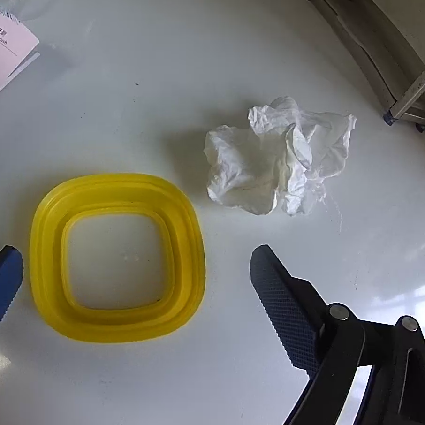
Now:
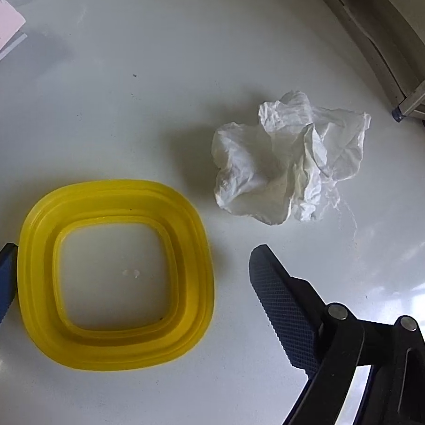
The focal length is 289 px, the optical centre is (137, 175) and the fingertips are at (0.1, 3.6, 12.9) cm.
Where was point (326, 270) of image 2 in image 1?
[319, 261]
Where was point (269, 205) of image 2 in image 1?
[258, 198]
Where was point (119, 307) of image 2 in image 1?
[120, 288]
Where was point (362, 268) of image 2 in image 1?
[356, 262]
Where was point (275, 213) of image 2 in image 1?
[262, 204]
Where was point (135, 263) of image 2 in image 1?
[135, 249]
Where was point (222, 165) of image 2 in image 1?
[213, 162]
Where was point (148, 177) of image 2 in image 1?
[147, 171]
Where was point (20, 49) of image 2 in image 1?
[33, 63]
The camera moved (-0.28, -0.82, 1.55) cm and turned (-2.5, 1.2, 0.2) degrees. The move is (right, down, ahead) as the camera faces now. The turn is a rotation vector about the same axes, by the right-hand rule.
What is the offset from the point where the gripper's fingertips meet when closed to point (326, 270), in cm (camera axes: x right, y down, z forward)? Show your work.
Same point in image 1: (319, 261)
Lens distortion: too large to triangulate
Depth by eye: about 12.2 cm
Right of the camera: about 9.9 cm
Down from the camera: about 5.0 cm
From the fingertips = (right, down, depth) - fingertips = (9.9, 5.0, 12.2) - (0.1, 3.6, 12.9) = (9.8, 1.4, -0.7) cm
Between the fingers? no
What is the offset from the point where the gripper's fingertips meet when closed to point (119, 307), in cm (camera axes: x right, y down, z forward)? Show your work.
Same point in image 1: (120, 288)
Lens distortion: too large to triangulate
Depth by eye: about 11.1 cm
Right of the camera: about -0.8 cm
Down from the camera: about 5.5 cm
From the fingertips = (right, down, depth) - fingertips = (-0.8, 5.5, 11.1) - (0.1, 3.6, 12.9) = (-0.9, 1.9, -1.8) cm
Between the fingers? maybe
